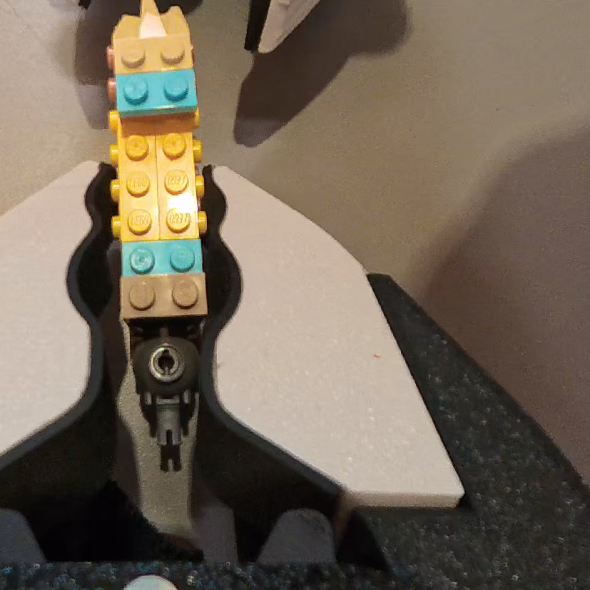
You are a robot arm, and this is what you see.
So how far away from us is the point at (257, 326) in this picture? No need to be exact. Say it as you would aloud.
nine centimetres

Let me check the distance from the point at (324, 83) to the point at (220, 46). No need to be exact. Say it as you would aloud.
three centimetres

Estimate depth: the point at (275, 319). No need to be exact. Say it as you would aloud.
nine centimetres

